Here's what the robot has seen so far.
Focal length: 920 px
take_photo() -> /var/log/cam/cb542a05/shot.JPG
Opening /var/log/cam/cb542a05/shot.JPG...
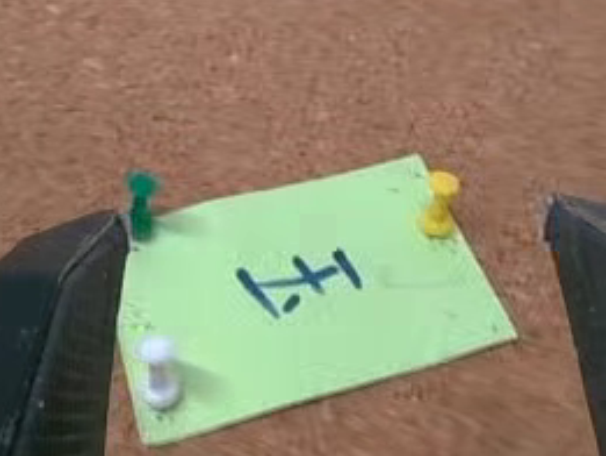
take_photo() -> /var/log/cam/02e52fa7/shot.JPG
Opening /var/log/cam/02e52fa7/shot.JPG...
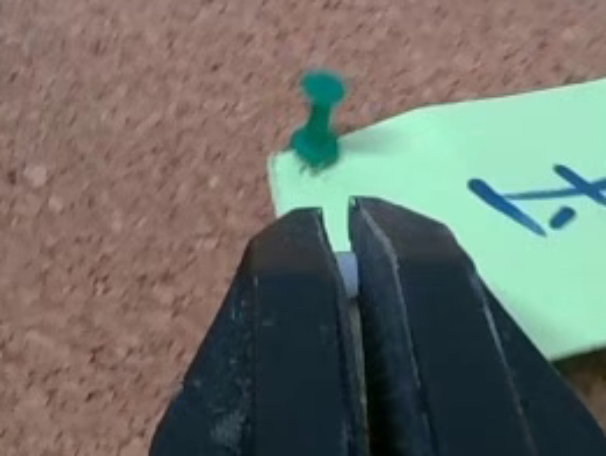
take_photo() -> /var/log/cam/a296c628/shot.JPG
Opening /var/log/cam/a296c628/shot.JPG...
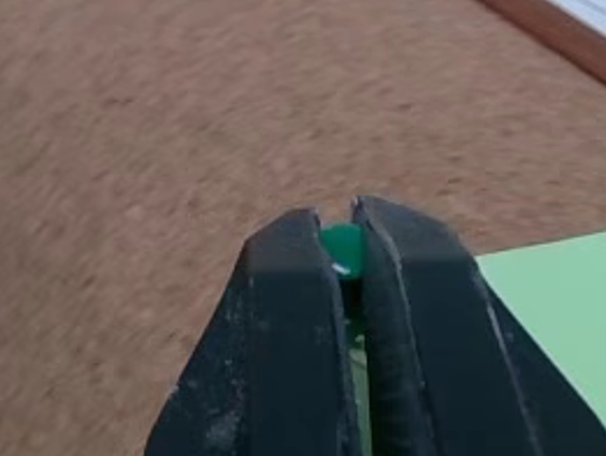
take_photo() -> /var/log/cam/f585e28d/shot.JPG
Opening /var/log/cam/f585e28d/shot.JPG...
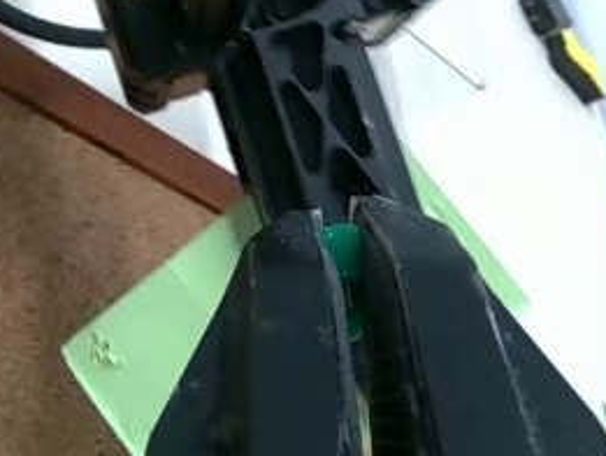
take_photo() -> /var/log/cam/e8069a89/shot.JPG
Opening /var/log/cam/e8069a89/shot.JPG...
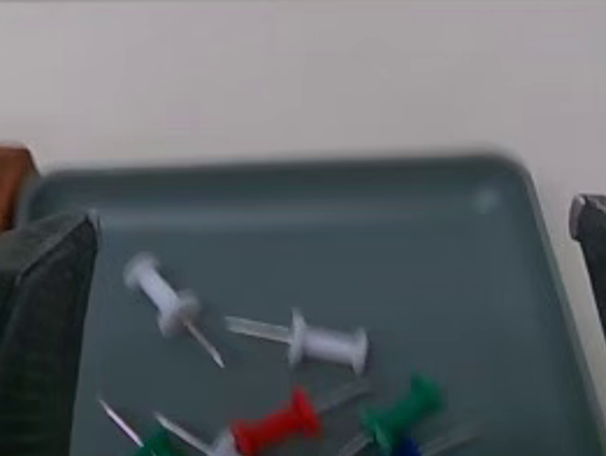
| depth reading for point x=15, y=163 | 17.5 centimetres |
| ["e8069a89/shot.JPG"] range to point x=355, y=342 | 17.4 centimetres |
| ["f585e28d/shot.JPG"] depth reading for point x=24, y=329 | 21.1 centimetres |
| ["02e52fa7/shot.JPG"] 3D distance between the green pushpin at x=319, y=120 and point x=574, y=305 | 4.4 centimetres |
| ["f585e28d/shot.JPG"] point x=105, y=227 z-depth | 24.7 centimetres |
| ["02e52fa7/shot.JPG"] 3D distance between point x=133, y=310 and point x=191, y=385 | 5.5 centimetres |
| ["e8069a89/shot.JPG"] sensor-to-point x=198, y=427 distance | 16.3 centimetres |
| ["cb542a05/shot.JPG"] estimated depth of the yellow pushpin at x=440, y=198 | 19.5 centimetres |
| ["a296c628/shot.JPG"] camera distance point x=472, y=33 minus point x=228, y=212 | 6.0 centimetres |
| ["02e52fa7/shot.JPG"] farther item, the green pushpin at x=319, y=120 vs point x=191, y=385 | The green pushpin at x=319, y=120 |
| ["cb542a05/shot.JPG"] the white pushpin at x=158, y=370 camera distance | 17.0 centimetres |
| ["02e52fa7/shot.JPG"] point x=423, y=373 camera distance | 7.1 centimetres |
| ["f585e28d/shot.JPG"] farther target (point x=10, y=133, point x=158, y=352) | Point x=10, y=133 |
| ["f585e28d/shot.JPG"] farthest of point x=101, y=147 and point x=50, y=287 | Point x=101, y=147 |
